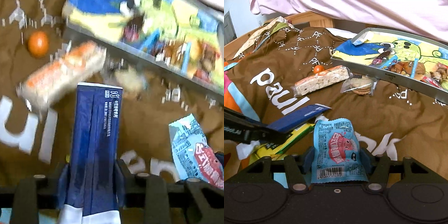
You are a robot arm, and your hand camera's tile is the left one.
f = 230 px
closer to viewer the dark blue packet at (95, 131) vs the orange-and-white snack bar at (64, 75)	dark blue packet
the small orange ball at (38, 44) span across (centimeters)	3.0
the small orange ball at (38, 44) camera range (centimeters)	29.9
